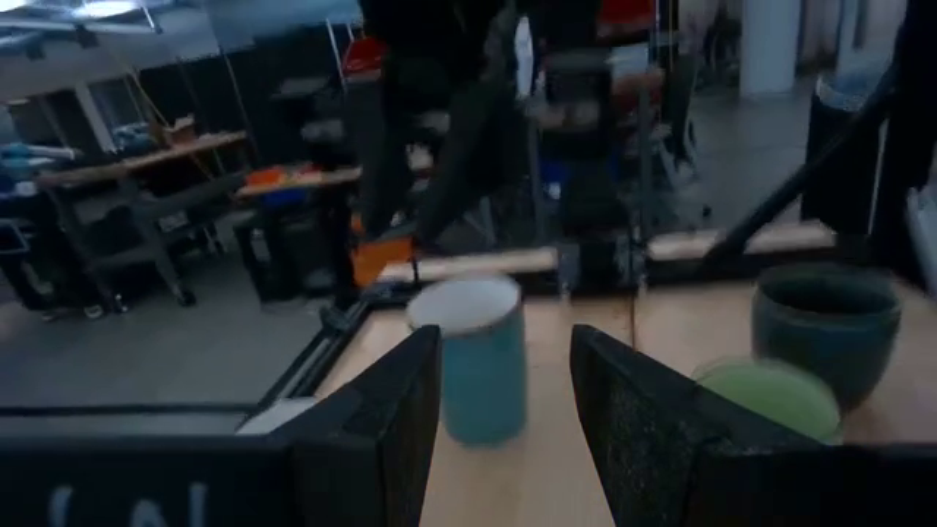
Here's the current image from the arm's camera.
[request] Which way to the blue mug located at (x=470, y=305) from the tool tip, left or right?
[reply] left
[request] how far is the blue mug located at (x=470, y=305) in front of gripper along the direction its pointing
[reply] 24.1 cm
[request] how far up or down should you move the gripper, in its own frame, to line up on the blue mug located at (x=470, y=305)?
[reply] down 9.8 cm
